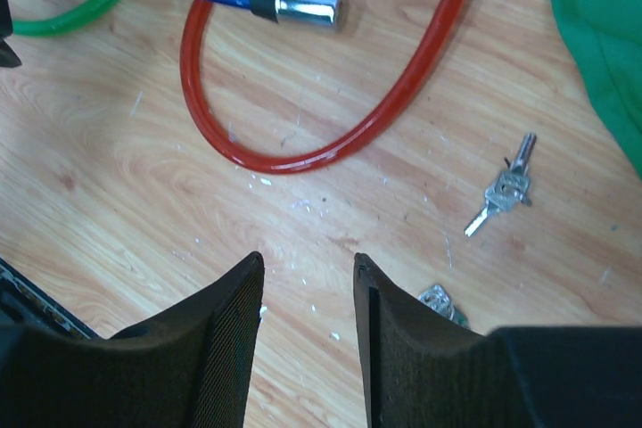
1. How far left/right must the TCP travel to sit in line with the small silver key at (x=505, y=193)? Answer in cm. Count right as positive.
12
2. Before grasping the green cloth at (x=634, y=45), does the gripper need to go left?
no
3. Distance the end effector must still advance to come level with the small silver key at (x=505, y=193)? Answer in cm.
8
4. How far ahead of your fingertips is the green cloth, counting only the way the gripper faces? Answer in cm.
12
